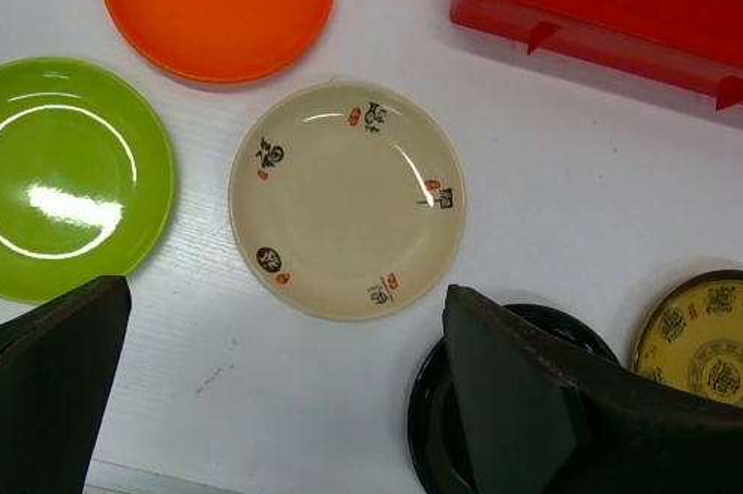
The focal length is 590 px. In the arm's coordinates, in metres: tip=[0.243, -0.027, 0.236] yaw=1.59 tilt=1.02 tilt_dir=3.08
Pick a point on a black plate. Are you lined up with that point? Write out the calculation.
Black plate: pixel (436, 436)
Spot straight below the gripper: (251, 303)
Offset right in the image ≈ 0.114 m
Offset up in the image ≈ -0.081 m
Image right, in the arm's axes = (cos(yaw), sin(yaw)) = (cos(1.59), sin(1.59)) = (-0.019, 1.000)
Image up, in the arm's axes = (-sin(yaw), cos(yaw)) = (-1.000, -0.019)
Move = offset right × image right + offset up × image up = 0.114 × (-0.019, 1.000) + (-0.081) × (-1.000, -0.019) = (0.079, 0.116) m
New position = tip + move = (0.243, -0.027) + (0.079, 0.116) = (0.322, 0.089) m
Distance to move = √(0.079² + 0.116²) = 0.140 m
Lined up (within 0.02 m)? 0.140 ≥ 0.02, so no
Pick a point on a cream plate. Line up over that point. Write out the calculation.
Cream plate: pixel (346, 189)
Spot straight below the gripper: (251, 303)
Offset right in the image ≈ 0.059 m
Offset up in the image ≈ 0.074 m
Image right, in the arm's axes = (cos(yaw), sin(yaw)) = (cos(1.59), sin(1.59)) = (-0.019, 1.000)
Image up, in the arm's axes = (-sin(yaw), cos(yaw)) = (-1.000, -0.019)
Move = offset right × image right + offset up × image up = 0.059 × (-0.019, 1.000) + 0.074 × (-1.000, -0.019) = (-0.075, 0.058) m
New position = tip + move = (0.243, -0.027) + (-0.075, 0.058) = (0.168, 0.031) m
Distance to move = √((-0.075)² + 0.058²) = 0.095 m
Lined up to begin with (within 0.02 m)? 0.095 ≥ 0.02, so no
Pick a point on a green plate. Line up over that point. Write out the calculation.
Green plate: pixel (44, 171)
Spot straight below the gripper: (251, 303)
Offset right in the image ≈ -0.128 m
Offset up in the image ≈ 0.079 m
Image right, in the arm's axes = (cos(yaw), sin(yaw)) = (cos(1.59), sin(1.59)) = (-0.019, 1.000)
Image up, in the arm's axes = (-sin(yaw), cos(yaw)) = (-1.000, -0.019)
Move = offset right × image right + offset up × image up = -0.128 × (-0.019, 1.000) + 0.079 × (-1.000, -0.019) = (-0.077, -0.130) m
New position = tip + move = (0.243, -0.027) + (-0.077, -0.130) = (0.166, -0.157) m
Distance to move = √((-0.077)² + (-0.130)²) = 0.151 m
Lined up to begin with (within 0.02 m)? 0.151 ≥ 0.02, so no
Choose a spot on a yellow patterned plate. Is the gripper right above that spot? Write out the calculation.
Yellow patterned plate: pixel (713, 339)
Spot straight below the gripper: (251, 303)
Offset right in the image ≈ 0.316 m
Offset up in the image ≈ -0.023 m
Image right, in the arm's axes = (cos(yaw), sin(yaw)) = (cos(1.59), sin(1.59)) = (-0.019, 1.000)
Image up, in the arm's axes = (-sin(yaw), cos(yaw)) = (-1.000, -0.019)
Move = offset right × image right + offset up × image up = 0.316 × (-0.019, 1.000) + (-0.023) × (-1.000, -0.019) = (0.017, 0.316) m
New position = tip + move = (0.243, -0.027) + (0.017, 0.316) = (0.260, 0.289) m
Distance to move = √(0.017² + 0.316²) = 0.316 m
Lined up (within 0.02 m)? 0.316 ≥ 0.02, so no
